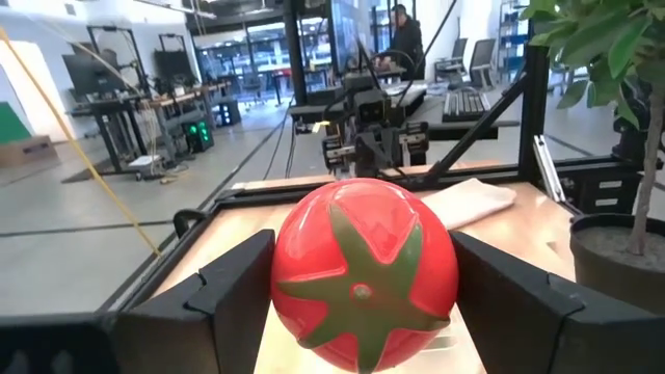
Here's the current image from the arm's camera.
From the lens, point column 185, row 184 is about 371.2 centimeters away.
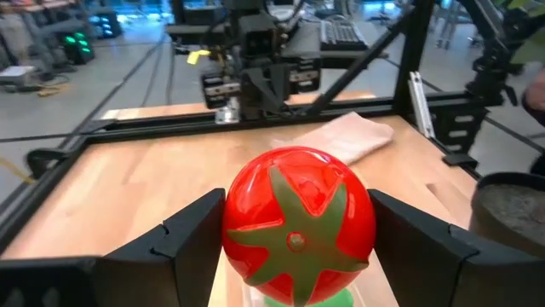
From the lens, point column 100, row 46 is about 496.7 centimeters away.
